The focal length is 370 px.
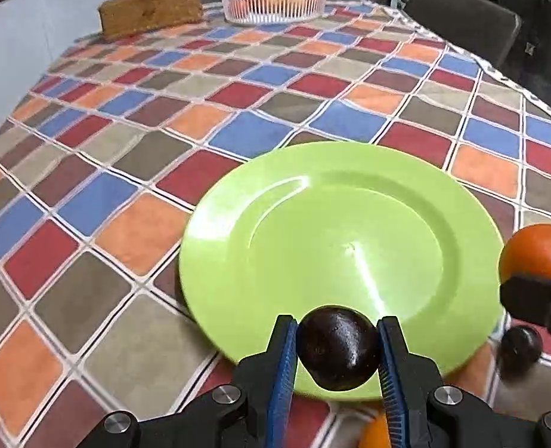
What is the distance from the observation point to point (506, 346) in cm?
17.4

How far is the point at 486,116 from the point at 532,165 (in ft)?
0.346

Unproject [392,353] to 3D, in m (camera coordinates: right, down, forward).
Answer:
(0.033, 0.037, 0.097)

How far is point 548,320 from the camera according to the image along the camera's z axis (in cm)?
9.3

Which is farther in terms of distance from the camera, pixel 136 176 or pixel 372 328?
pixel 136 176

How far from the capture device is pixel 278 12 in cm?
72.4

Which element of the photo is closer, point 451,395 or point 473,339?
point 451,395

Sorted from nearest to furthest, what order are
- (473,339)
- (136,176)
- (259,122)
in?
(473,339) → (136,176) → (259,122)

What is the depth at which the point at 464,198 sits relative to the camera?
0.841 feet

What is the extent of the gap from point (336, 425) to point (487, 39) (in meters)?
0.692

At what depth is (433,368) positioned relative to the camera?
0.087 m

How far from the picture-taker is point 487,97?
435 mm

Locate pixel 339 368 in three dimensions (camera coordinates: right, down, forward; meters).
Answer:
(0.018, 0.044, 0.103)

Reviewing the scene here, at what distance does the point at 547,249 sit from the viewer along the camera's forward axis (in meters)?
0.106

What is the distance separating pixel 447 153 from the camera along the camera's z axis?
1.094 feet

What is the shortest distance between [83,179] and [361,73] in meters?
0.388

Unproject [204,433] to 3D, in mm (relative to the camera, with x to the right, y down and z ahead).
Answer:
(-17, 44, 69)

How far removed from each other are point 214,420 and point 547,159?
0.425 m

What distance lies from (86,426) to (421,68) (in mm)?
594

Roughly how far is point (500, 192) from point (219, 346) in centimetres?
27.3

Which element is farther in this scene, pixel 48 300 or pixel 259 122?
pixel 259 122

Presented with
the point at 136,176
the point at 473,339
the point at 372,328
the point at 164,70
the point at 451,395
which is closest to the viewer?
the point at 451,395

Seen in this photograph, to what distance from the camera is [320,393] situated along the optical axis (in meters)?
0.163
